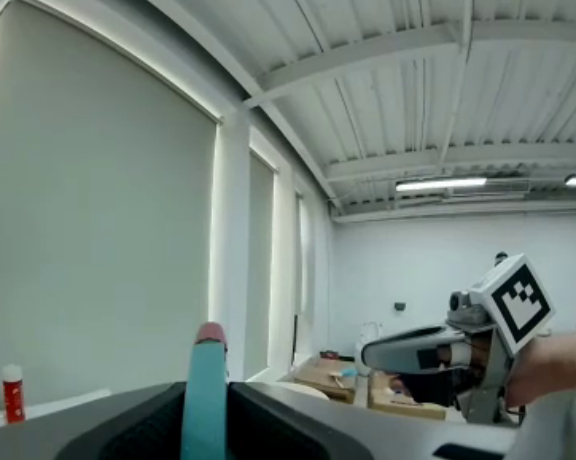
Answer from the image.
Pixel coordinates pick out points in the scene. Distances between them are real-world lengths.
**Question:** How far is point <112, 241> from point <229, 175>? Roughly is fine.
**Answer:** approx. 95 centimeters

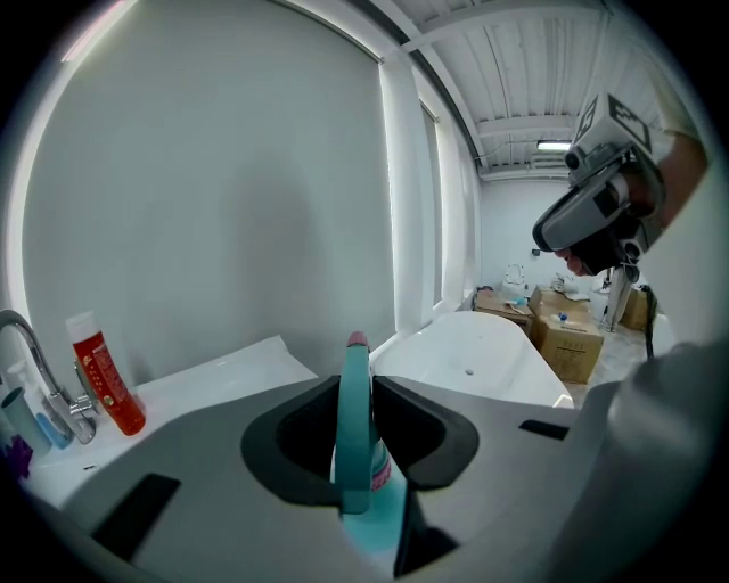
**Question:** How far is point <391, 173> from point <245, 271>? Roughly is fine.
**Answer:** approx. 95 centimeters

